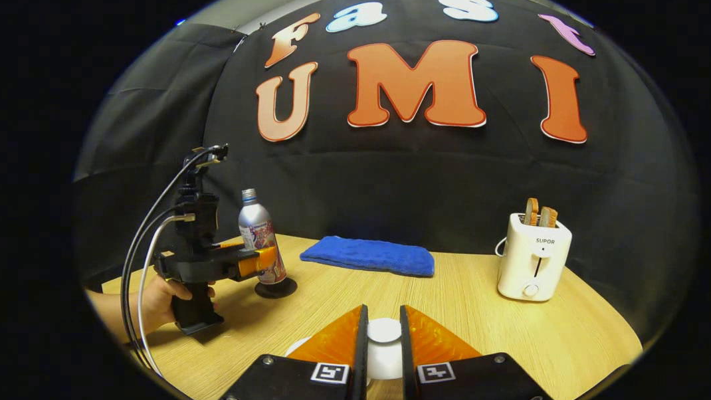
Say the depth of the spot at pixel (313, 323).
29.6 cm

Need depth of the spot at pixel (392, 100) from the camera.
52.9 cm

Given 30 cm, is the spot at pixel (382, 232) nearer the camera than that? Reply YES or NO.
NO

Camera-to-spot at pixel (352, 81) range?
57.1 cm

Find the real distance, not the image one, between the spot at pixel (390, 283) and the spot at pixel (392, 100).
53.8 cm

Work out which of the spot at pixel (512, 84) and the spot at pixel (256, 161) is closer to the camera.
the spot at pixel (512, 84)

What's the camera depth reading for the spot at pixel (390, 283)?
43.7 cm

